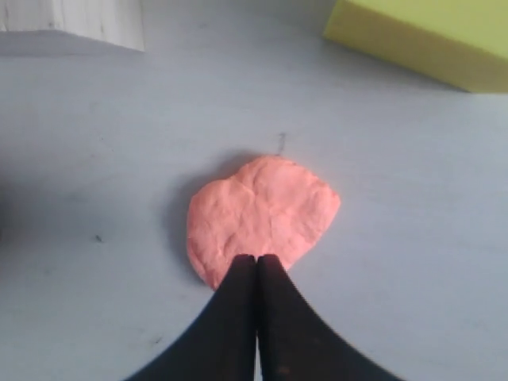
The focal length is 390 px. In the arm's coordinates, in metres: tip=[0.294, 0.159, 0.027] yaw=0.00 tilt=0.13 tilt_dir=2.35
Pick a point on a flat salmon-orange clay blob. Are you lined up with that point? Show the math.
Flat salmon-orange clay blob: at (267, 211)
Going straight down, the gripper lands at: (263, 239)
Offset right in the picture ≈ 0.001 m
Offset up in the picture ≈ 0.011 m
Picture right, in the arm's axes = (cos(yaw), sin(yaw)) = (cos(0.00), sin(0.00)) = (1.000, 0.000)
Picture up, in the arm's axes = (-sin(yaw), cos(yaw)) = (0.000, 1.000)
Move = offset right × picture right + offset up × picture up = 0.001 × (1.000, 0.000) + 0.011 × (0.000, 1.000) = (0.001, 0.011) m
Target = tip + move = (0.294, 0.159) + (0.001, 0.011) = (0.295, 0.170) m
Length of the move = √(0.001² + 0.011²) = 0.011 m
Lined up (within 0.02 m)? 0.011 < 0.02, so yes
